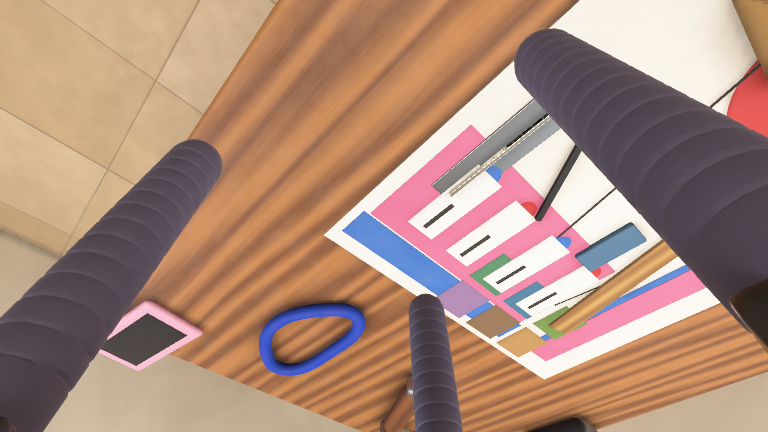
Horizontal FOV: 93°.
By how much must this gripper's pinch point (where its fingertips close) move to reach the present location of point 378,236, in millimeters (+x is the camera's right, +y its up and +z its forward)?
(-9, -44, 456)

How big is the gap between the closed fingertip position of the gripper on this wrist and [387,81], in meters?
0.349

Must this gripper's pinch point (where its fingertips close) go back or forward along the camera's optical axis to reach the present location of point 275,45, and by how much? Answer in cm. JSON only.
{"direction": "forward", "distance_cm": 28.8}

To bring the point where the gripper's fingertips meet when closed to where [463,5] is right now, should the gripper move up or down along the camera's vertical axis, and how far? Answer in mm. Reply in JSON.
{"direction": "up", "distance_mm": 221}

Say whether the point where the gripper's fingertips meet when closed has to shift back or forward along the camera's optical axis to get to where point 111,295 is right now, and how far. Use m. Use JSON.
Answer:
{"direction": "back", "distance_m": 0.065}

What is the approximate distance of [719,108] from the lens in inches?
18.33

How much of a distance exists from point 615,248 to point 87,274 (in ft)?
2.244

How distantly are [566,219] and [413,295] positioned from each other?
11.70 inches

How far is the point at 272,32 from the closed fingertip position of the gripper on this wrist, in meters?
0.367

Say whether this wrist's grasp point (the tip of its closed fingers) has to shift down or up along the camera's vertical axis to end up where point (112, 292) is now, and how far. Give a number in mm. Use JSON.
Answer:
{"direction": "down", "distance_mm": 27}

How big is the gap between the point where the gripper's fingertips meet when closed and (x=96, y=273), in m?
0.091

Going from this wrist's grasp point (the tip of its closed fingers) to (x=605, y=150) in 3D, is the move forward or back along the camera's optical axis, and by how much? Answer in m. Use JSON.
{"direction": "back", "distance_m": 0.079}

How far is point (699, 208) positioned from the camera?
0.142 feet

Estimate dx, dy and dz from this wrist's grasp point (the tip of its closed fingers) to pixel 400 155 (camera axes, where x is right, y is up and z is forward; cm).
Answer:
(2.3, 7.4, 37.4)

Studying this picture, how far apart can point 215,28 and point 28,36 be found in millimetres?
572

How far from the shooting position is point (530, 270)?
0.639m

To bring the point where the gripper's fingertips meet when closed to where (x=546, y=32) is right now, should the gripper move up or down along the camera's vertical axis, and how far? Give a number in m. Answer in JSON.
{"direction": "up", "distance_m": 0.038}

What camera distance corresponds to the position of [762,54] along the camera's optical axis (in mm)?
415

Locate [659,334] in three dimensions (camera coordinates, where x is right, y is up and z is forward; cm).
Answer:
(57.4, -24.7, 76.3)

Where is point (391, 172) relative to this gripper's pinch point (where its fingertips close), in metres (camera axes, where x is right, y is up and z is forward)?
(0.010, 0.052, 0.387)
